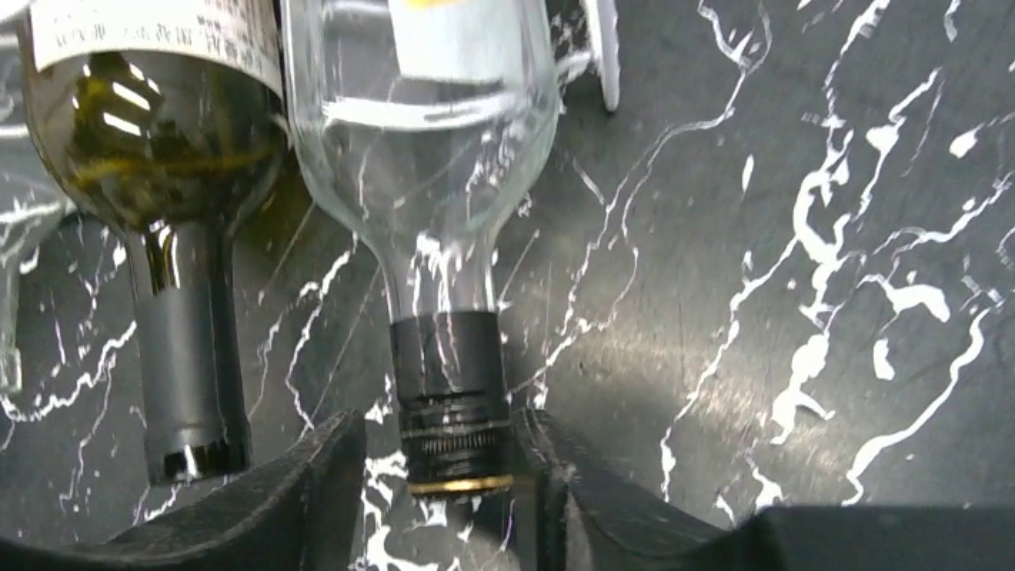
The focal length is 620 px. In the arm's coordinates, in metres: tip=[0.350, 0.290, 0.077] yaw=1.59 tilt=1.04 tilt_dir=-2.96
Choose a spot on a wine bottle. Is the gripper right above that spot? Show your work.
Wine bottle: at (423, 129)
Spot straight below the gripper: (446, 422)
Error right in the picture ~ -0.004 m
Error up in the picture ~ 0.073 m
Picture right, in the arm's axes = (cos(yaw), sin(yaw)) = (cos(1.59), sin(1.59)) = (-0.019, 1.000)
Picture up, in the arm's axes = (-sin(yaw), cos(yaw)) = (-1.000, -0.019)
Move = error right * picture right + error up * picture up = -0.004 * (-0.019, 1.000) + 0.073 * (-1.000, -0.019) = (-0.073, -0.005) m
New position = tip + move = (0.350, 0.290) + (-0.073, -0.005) = (0.277, 0.285) m
Length of the move = sqrt((-0.073)**2 + (-0.005)**2) = 0.073 m
Lined up (within 0.02 m)? 0.073 >= 0.02, so no
